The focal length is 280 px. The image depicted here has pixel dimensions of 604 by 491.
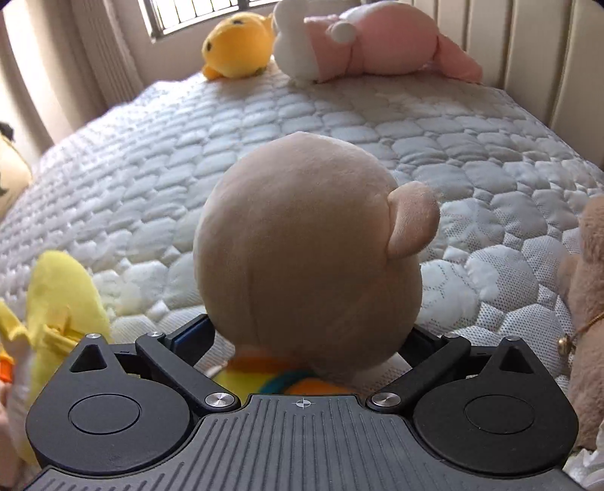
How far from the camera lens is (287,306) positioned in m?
0.112

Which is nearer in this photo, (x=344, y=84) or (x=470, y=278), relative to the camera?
(x=470, y=278)

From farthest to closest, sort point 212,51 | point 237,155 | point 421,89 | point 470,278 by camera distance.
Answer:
point 212,51, point 421,89, point 237,155, point 470,278

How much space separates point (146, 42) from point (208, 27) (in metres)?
0.482

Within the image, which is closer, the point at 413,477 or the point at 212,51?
the point at 413,477

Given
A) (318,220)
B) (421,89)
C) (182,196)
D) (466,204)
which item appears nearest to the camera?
(318,220)

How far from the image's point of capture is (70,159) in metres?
0.690

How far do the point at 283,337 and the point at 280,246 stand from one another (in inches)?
1.53

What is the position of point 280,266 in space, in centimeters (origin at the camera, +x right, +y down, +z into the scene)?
(-0.9, 0.7, 11.1)

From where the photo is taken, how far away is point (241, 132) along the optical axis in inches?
18.37

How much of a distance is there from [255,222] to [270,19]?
0.918 meters

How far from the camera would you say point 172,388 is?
0.070m

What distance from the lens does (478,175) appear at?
295 mm

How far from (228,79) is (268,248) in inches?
35.58

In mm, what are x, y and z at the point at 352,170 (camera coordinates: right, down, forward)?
(21, -33, 116)

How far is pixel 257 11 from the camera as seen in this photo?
1433 millimetres

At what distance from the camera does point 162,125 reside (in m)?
0.604

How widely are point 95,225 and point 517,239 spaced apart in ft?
1.875

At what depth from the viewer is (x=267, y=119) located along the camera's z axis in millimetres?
482

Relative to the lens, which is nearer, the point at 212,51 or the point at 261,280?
the point at 261,280

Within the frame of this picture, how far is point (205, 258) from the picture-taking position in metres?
0.119

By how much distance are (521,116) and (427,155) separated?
32.5 centimetres

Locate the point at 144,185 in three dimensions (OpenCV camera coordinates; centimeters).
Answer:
(-26.4, -10.6, 41.0)
